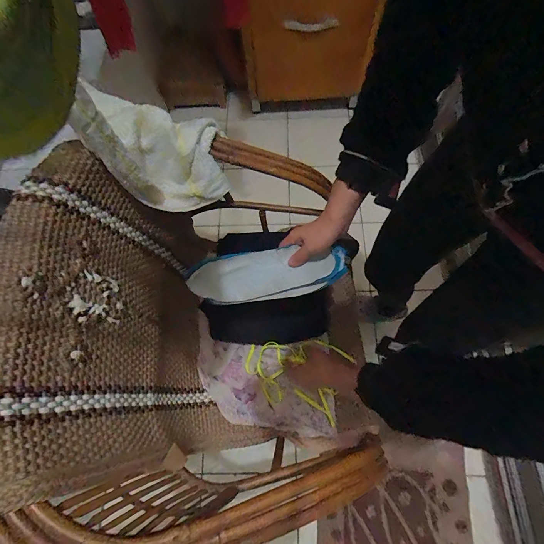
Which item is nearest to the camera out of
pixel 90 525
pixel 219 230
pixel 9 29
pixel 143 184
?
pixel 9 29

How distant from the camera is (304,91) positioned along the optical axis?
1.53 metres

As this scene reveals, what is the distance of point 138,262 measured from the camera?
0.57 metres

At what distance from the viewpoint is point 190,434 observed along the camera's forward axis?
614 millimetres

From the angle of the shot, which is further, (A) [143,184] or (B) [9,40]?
(A) [143,184]

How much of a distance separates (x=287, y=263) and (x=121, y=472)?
37.5 centimetres

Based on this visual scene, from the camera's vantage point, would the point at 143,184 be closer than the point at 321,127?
Yes

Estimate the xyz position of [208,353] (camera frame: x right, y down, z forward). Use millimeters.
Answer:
(-147, 188, 715)

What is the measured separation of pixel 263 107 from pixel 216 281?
1450 millimetres

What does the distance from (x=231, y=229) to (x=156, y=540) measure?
44.72 inches

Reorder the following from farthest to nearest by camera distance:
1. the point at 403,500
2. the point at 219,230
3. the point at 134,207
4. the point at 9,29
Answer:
the point at 219,230, the point at 403,500, the point at 134,207, the point at 9,29

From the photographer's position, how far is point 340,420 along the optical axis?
2.064ft

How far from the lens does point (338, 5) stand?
1.10 metres

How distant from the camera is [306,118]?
5.350 feet

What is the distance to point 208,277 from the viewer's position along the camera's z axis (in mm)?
527

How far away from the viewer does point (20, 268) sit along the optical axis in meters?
0.38

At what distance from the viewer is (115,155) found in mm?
416

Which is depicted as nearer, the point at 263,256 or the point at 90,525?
the point at 90,525

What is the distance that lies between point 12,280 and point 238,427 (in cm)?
48.4

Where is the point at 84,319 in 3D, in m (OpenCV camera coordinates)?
(-0.265, 0.067, 0.434)

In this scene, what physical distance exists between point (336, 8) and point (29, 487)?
149.2cm

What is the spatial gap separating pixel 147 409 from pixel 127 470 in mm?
111

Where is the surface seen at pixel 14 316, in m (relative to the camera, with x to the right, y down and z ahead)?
(-0.305, 0.053, 0.364)
